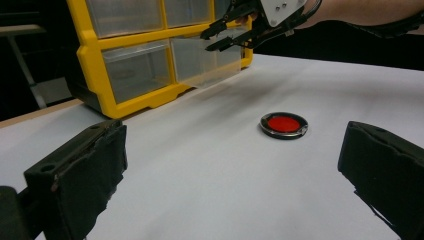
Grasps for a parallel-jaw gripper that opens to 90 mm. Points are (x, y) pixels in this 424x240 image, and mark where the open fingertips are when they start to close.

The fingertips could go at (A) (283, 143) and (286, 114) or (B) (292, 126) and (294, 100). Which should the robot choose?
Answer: A

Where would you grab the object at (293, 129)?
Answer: [[252, 123], [316, 130]]

